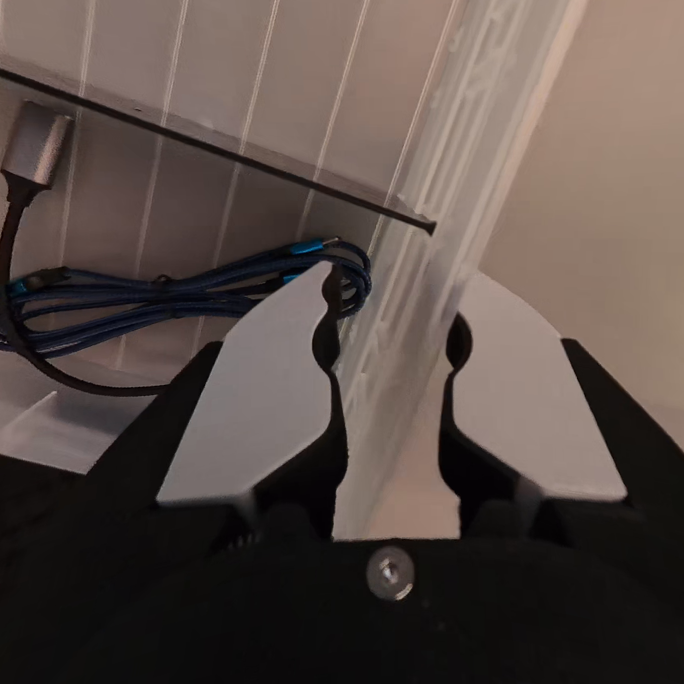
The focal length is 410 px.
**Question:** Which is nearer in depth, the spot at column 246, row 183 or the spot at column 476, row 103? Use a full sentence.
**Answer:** Of the spot at column 246, row 183 and the spot at column 476, row 103, the shallower in depth is the spot at column 476, row 103.

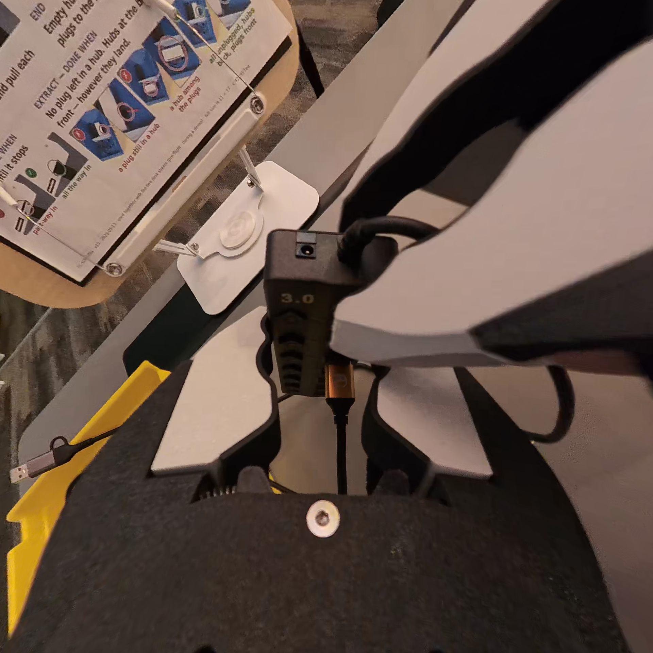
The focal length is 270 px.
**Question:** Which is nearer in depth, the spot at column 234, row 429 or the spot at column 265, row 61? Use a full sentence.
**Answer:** Of the spot at column 234, row 429 and the spot at column 265, row 61, the shallower in depth is the spot at column 234, row 429.

